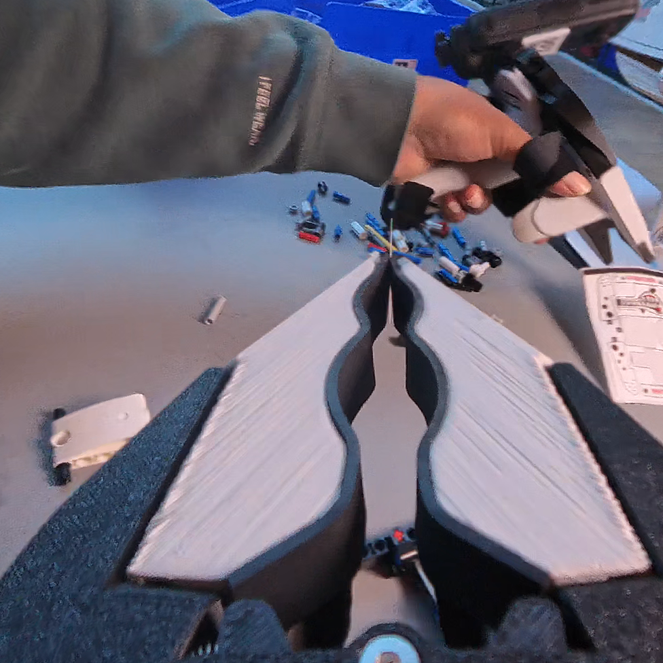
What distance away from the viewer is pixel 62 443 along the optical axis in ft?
0.863

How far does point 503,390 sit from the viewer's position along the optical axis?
0.290ft

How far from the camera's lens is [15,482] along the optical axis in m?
0.251

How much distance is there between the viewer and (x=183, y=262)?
0.381 metres

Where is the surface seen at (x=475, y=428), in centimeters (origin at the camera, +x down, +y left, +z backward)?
(1.5, -2.3, -8.2)

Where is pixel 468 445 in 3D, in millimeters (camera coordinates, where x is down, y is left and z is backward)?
(17, -21, -79)

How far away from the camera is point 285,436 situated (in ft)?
0.275

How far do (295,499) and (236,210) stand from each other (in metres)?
0.391

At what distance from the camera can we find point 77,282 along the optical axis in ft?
1.148

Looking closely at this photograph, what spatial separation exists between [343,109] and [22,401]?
0.736 feet

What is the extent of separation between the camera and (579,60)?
458.3cm

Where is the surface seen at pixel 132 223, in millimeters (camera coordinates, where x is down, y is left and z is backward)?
(-77, 136, -404)

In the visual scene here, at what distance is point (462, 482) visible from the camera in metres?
0.074

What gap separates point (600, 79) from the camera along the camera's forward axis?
4165 mm
